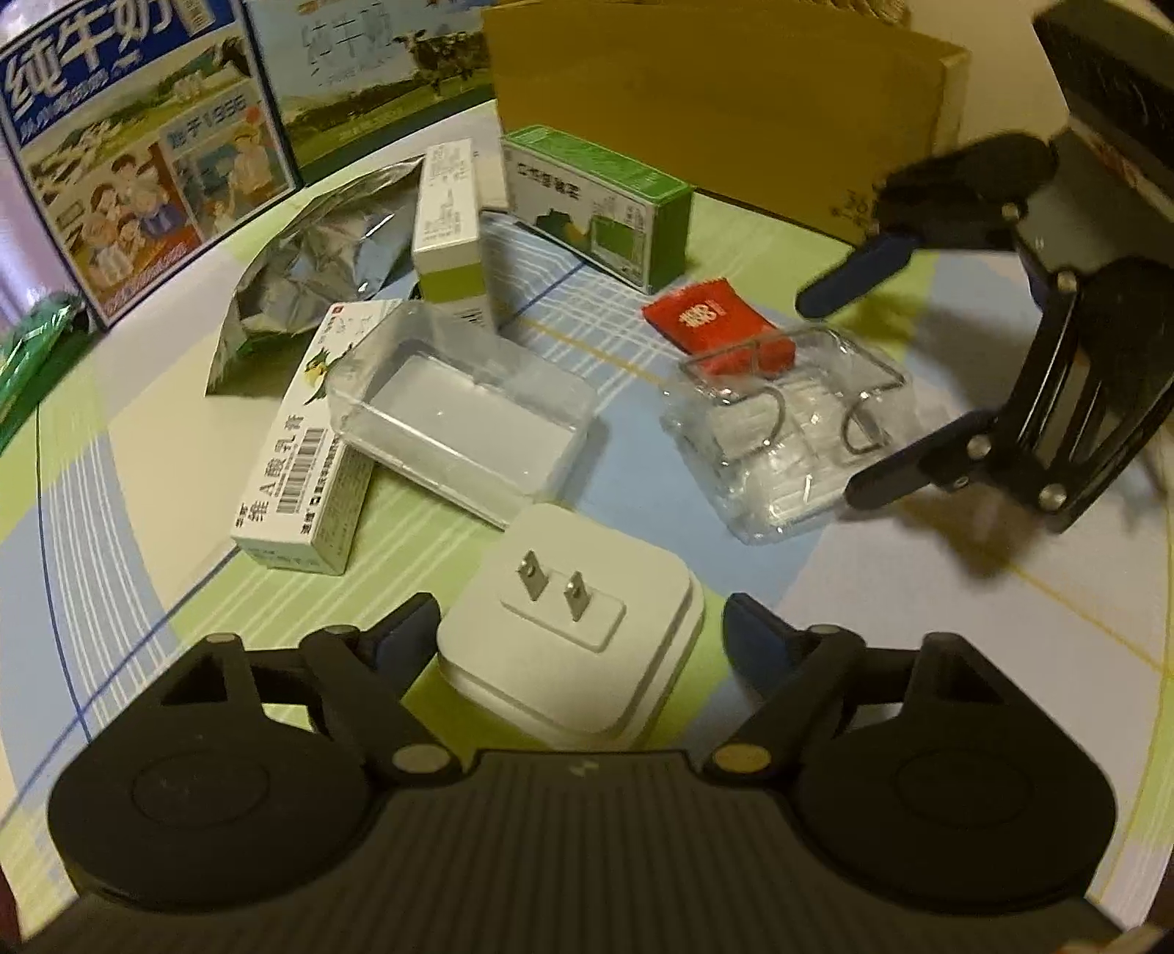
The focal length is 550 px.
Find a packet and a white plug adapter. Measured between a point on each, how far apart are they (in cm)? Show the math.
Packet: pixel (785, 441), depth ≈ 18.3 cm
White plug adapter: pixel (587, 661), depth ≈ 12.1 cm
Difference in the image plane ≈ 8.9 cm
Depth difference = 18.3 − 12.1 = 6.2 cm
Straight-line distance = √(difference in the image plane² + depth difference²) = √(8.9² + 6.2²) = 10.8 cm
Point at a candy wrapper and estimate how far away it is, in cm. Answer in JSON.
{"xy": [704, 323], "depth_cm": 21.3}
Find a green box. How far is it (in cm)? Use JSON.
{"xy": [594, 199], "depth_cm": 23.9}
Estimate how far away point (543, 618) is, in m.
0.13
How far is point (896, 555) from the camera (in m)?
0.16
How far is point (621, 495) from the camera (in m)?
0.19
